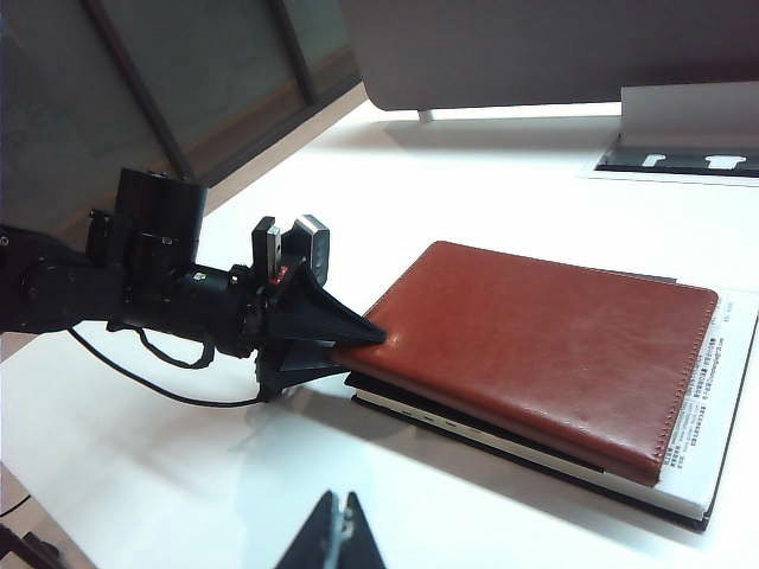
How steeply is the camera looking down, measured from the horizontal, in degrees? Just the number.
34
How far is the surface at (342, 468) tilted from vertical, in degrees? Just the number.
90
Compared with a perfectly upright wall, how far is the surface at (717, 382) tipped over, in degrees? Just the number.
87
